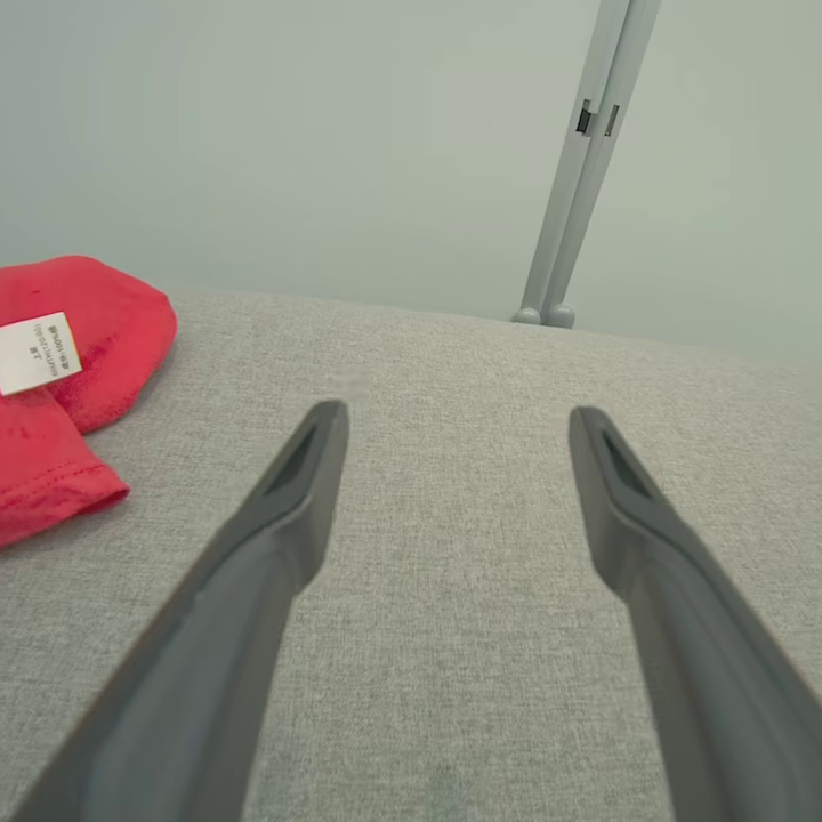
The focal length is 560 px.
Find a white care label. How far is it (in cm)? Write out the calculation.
Pixel: (27, 346)
Endpoints: (20, 322), (41, 385)
Apparent size = √((41 - 20)² + (385 - 322)²) = 66 px
Physical size ≈ 2.5 cm
Distance from the camera = focal length · physical size / apparent size = 560 · 2.5 / 66 = 21.2 cm
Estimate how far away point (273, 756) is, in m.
0.15
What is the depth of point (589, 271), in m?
0.74
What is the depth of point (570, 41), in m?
0.57
